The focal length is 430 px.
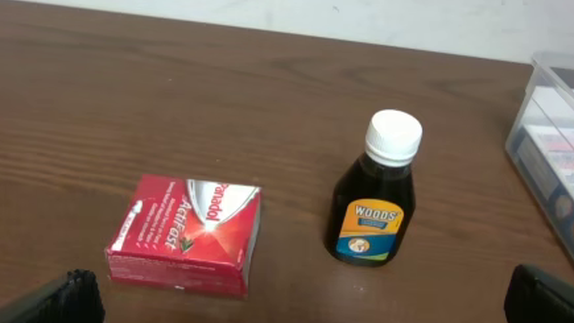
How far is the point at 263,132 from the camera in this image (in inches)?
16.29

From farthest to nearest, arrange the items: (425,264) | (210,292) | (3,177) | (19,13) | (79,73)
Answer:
(19,13) → (79,73) → (3,177) → (425,264) → (210,292)

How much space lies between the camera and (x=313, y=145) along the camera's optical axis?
40.6cm

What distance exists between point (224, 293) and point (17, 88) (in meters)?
0.324

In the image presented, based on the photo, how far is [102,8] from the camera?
1.972ft

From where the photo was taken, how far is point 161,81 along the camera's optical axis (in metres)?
0.470

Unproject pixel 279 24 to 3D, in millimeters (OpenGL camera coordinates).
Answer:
(-11, 193, -592)

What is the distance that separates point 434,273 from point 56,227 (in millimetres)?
270

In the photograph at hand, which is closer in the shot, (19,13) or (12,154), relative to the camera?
(12,154)

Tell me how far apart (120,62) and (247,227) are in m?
0.315

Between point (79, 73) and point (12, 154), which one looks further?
point (79, 73)

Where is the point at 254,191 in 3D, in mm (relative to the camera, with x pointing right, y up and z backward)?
(-23, -21, -300)

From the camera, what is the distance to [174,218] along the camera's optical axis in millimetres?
278

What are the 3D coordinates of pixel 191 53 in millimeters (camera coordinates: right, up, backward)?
(-118, 134, -526)

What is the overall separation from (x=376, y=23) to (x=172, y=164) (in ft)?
1.183

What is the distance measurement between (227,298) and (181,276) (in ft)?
0.108

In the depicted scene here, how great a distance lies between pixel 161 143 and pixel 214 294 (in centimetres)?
16.6

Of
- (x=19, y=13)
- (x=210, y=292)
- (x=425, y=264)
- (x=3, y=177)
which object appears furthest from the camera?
(x=19, y=13)

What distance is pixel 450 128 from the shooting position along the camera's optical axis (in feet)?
1.476

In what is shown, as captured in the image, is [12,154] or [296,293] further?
[12,154]

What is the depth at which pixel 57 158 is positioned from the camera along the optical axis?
0.360 metres

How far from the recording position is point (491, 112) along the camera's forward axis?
0.481 metres

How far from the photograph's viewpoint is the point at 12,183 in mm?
335
